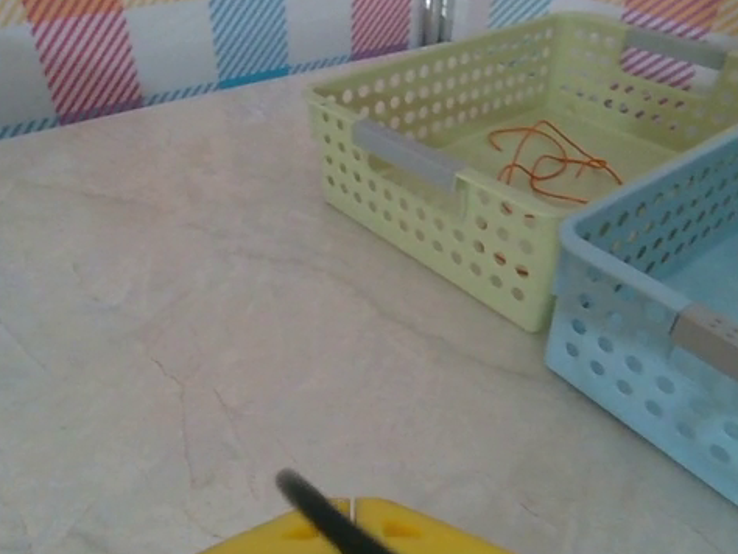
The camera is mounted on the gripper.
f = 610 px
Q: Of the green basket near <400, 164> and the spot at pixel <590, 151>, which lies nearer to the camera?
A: green basket near <400, 164>
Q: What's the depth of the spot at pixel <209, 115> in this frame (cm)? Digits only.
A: 56.8
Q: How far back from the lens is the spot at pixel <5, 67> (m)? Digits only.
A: 0.553
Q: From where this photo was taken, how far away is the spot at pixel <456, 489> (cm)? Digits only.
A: 25.8
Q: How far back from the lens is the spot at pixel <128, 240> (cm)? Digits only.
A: 40.4
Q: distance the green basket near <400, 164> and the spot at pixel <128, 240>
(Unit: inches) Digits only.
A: 7.7
